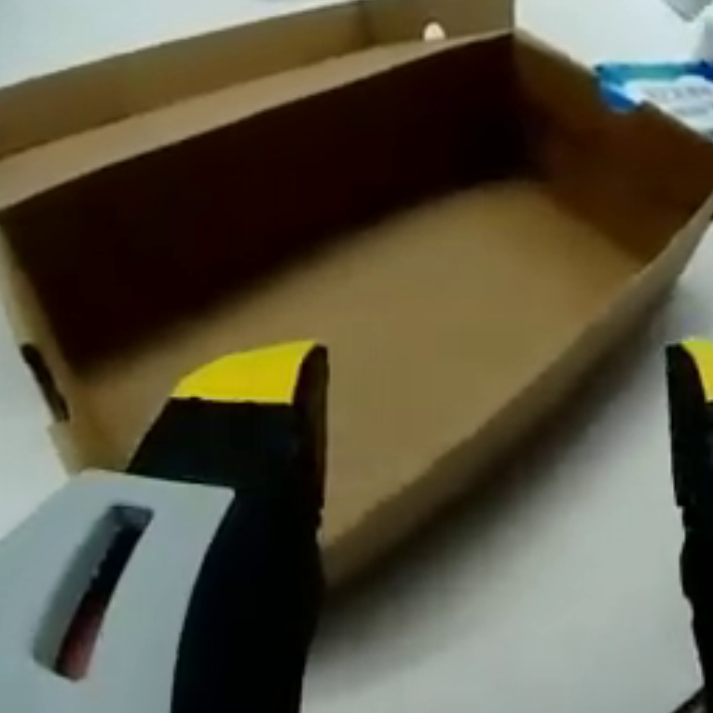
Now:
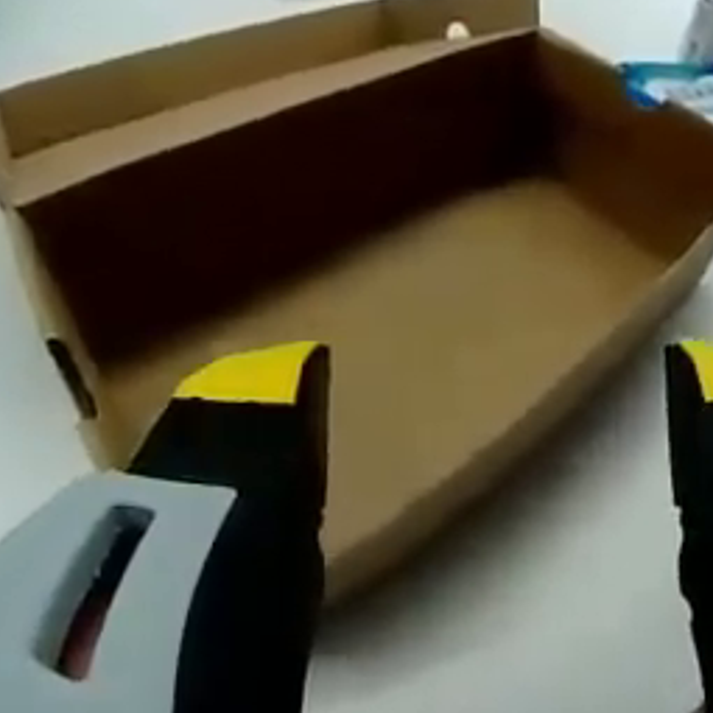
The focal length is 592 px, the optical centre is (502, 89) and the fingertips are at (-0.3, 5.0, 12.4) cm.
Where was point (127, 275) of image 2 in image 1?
[102, 278]
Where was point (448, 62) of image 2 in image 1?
[425, 64]
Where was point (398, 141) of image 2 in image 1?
[373, 143]
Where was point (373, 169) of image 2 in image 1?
[348, 170]
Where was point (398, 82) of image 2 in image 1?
[374, 84]
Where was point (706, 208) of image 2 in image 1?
[680, 210]
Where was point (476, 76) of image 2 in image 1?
[452, 78]
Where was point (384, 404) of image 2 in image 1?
[360, 404]
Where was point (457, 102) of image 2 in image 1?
[433, 103]
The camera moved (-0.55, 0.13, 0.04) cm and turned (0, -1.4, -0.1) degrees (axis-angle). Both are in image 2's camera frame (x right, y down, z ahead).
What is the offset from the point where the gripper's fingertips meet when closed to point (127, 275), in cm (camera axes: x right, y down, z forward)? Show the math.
Same point in image 1: (102, 278)
Lens distortion: too large to triangulate
Estimated depth ≈ 20.5 cm
Right of the camera ≈ -15.9 cm
Down from the camera ≈ 7.9 cm
From the fingertips = (right, down, depth) − fingertips = (-15.9, 7.9, 20.5) − (-0.3, 5.0, 12.4) = (-15.6, 2.9, 8.1) cm
Between the fingers? no
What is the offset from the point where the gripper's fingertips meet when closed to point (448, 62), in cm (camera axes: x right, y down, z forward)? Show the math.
Same point in image 1: (425, 64)
Lens distortion: small
With the camera's turn undone = (425, 64) rotated by (0, 1.4, 0.1) degrees = (440, 64)
Parallax in x = 440 − 448 = -8 px, too small to triangulate
Estimated depth ≈ 30.1 cm
Right of the camera = (x − centre x) × depth ÷ focal length = (448 − 502) × 30.1 ÷ 592 = -2.7 cm
Down from the camera = (y − centre y) × depth ÷ focal length = (62 − 89) × 30.1 ÷ 592 = -1.4 cm
From the fingertips = (right, down, depth) − fingertips = (-2.7, -1.4, 30.1) − (-0.3, 5.0, 12.4) = (-2.4, -6.4, 17.7) cm
Between the fingers? no
